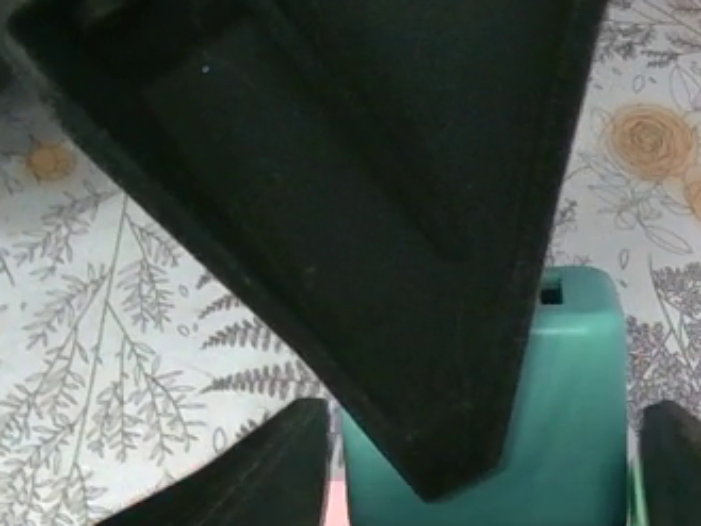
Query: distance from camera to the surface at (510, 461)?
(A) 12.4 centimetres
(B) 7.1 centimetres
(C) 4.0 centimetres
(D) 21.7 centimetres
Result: (A)
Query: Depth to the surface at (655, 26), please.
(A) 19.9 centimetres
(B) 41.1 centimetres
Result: (B)
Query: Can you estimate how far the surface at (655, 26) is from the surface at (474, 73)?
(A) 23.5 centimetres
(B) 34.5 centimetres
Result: (B)
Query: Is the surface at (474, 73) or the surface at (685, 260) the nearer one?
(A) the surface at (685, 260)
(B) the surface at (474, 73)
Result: (B)
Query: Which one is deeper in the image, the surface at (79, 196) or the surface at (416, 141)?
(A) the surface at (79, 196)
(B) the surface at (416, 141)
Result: (A)
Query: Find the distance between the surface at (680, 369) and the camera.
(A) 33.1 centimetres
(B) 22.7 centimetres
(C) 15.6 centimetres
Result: (A)
